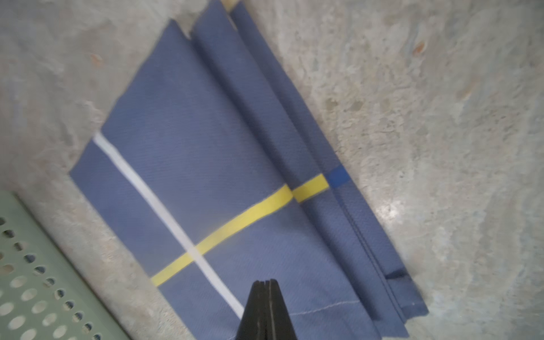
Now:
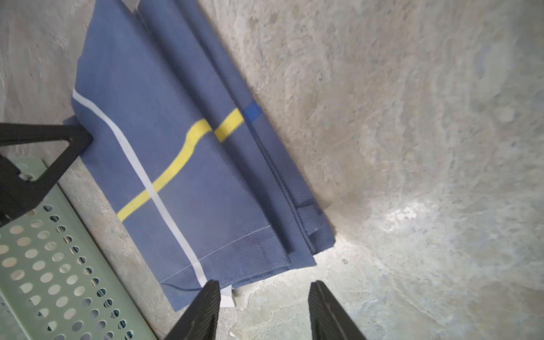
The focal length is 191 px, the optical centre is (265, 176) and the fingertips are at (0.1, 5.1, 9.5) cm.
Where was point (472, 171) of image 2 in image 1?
[538, 281]
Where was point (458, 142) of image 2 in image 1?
[531, 256]
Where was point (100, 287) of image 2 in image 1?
[94, 333]
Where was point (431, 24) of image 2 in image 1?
[530, 151]
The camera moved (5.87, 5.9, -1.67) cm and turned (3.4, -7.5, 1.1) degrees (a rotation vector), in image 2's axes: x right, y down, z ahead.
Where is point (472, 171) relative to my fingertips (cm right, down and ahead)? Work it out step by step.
In image 1: (538, 281)
Lens distortion: small
Without the rotation = (538, 281) rotated by (-3.4, 7.5, -1.1) degrees = (651, 318)
Shift in x = 651 - 472 = 179 px
Pixels from centre = 651 - 265 = 386 px
Depth = (focal length * move right - pixels from centre * move ahead) / shift = (191 * 5.87 - 386 * (-1.67)) / 179 = (1121.17 - (-644.62)) / 179 = 1765.79 / 179 = 9.9 cm
Right of the camera = (x - centre x) * depth / focal length = (472 - 265) * 9.9 / 191 = 10.7 cm
Down from the camera = (y - centre y) * depth / focal length = (171 - 176) * 9.9 / 191 = -0.3 cm
From the fingertips = (right, down, depth) - fingertips = (10.7, -0.3, 9.9) - (0.1, 5.1, 9.5) = (10.6, -5.4, 0.4) cm
Between the fingers? no
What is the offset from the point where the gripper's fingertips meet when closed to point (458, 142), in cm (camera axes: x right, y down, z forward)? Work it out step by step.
In image 1: (531, 256)
Lens distortion: small
Without the rotation = (531, 256) rotated by (-3.4, 7.5, -1.1) degrees = (635, 284)
Shift in x = 635 - 458 = 177 px
Pixels from centre = 635 - 265 = 370 px
Depth = (focal length * move right - pixels from centre * move ahead) / shift = (191 * 5.87 - 370 * (-1.67)) / 177 = (1121.17 - (-617.9)) / 177 = 1739.07 / 177 = 9.8 cm
Right of the camera = (x - centre x) * depth / focal length = (458 - 265) * 9.8 / 191 = 9.9 cm
Down from the camera = (y - centre y) * depth / focal length = (142 - 176) * 9.8 / 191 = -1.7 cm
From the fingertips = (right, down, depth) - fingertips = (9.9, -1.7, 9.8) - (0.1, 5.1, 9.5) = (9.8, -6.8, 0.3) cm
Between the fingers? no
